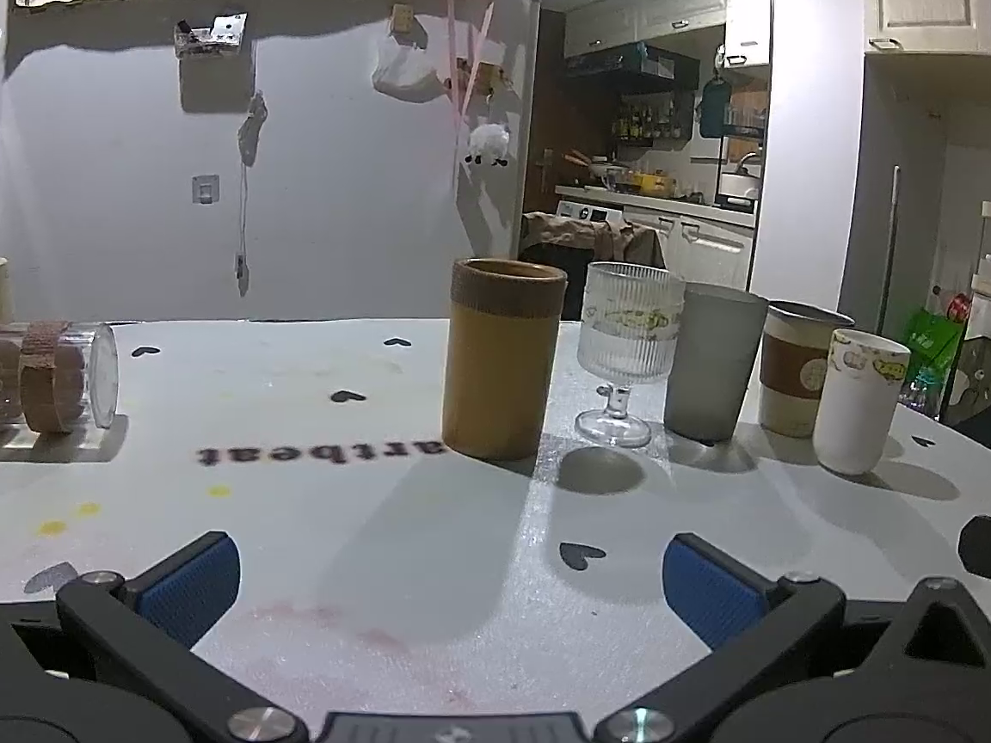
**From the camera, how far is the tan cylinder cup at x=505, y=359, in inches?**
15.3 inches

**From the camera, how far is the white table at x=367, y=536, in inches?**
12.3 inches

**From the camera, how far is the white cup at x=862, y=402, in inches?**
15.4 inches

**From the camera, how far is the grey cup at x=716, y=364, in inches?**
17.6 inches

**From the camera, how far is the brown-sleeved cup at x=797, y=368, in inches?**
18.3 inches

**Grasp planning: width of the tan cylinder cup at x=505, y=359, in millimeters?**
68 millimeters

